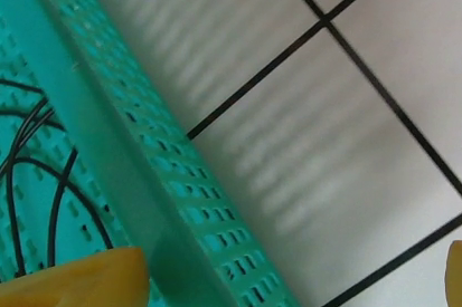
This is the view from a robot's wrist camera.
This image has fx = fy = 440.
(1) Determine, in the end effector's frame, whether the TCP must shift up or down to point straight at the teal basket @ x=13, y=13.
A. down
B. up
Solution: B
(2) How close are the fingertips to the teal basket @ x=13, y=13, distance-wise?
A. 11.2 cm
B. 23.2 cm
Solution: A
